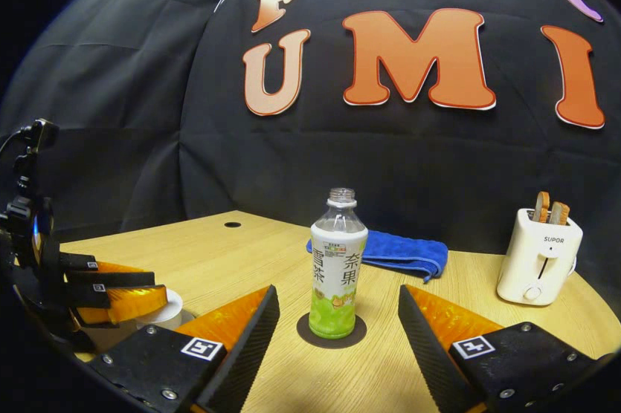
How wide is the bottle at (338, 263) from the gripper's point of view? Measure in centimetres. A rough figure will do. 5 cm or so.
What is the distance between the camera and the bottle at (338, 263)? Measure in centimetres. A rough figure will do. That's 21 cm.
